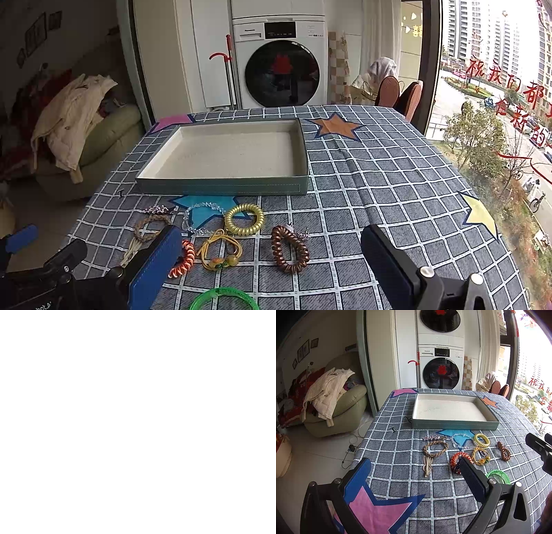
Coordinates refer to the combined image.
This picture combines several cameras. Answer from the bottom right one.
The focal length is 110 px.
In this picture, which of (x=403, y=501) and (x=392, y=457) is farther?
(x=392, y=457)

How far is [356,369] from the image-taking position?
3.337 feet

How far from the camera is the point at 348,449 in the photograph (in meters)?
0.956

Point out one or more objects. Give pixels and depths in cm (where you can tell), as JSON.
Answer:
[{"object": "empty grey-green tray", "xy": [454, 425], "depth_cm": 29.5}, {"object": "star clip", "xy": [431, 438], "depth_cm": 27.8}, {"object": "beige clip", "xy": [427, 466], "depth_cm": 21.8}, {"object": "clear bead bracelet", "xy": [459, 441]}, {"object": "braided brown hair tie", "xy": [435, 449]}, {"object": "orange coil tie", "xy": [455, 458]}]

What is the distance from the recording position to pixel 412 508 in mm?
151

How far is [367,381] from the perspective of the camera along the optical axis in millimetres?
1045

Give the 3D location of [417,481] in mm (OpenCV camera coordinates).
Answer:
(4, 108, 194)

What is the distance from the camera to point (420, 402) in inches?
17.80

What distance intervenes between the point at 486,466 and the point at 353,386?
1285mm

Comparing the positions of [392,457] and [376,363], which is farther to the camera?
[376,363]

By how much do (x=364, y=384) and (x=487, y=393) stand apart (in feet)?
4.071

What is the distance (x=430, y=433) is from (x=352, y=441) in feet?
3.533

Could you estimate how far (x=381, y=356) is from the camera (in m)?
0.863

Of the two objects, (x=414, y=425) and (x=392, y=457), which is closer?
(x=392, y=457)

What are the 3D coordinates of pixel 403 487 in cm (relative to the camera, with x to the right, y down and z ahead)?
(-2.3, 11.8, 18.7)

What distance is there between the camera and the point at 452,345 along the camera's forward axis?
972mm

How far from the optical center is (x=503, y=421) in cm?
33.1

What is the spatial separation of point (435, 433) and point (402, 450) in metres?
0.107
